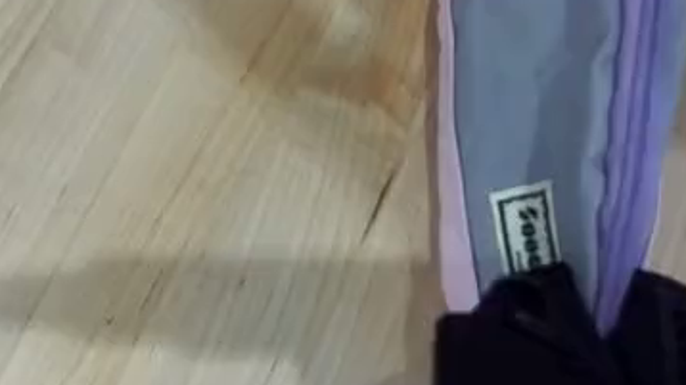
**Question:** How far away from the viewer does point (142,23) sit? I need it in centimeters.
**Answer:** 27.5 cm.

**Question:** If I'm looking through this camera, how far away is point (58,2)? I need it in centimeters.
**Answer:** Depth: 27.4 cm.

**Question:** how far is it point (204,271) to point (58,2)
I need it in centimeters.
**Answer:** Estimated: 11.4 cm.

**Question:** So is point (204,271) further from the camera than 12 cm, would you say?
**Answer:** Yes.

